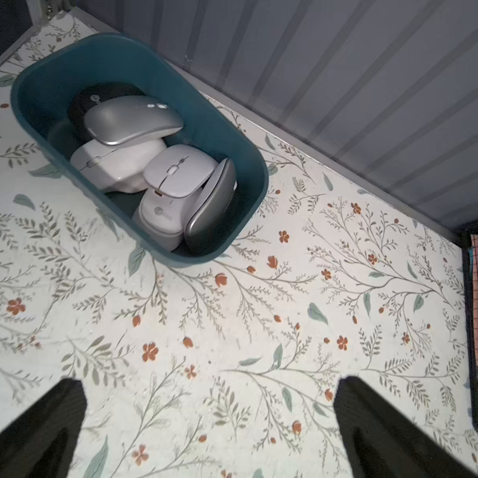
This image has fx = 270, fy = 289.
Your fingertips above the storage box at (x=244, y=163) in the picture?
no
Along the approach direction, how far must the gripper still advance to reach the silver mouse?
24.1 centimetres
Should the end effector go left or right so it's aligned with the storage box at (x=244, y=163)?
right
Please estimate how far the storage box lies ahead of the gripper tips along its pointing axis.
25.9 centimetres
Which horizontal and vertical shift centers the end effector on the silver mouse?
7.7 centimetres left, then 6.5 centimetres up
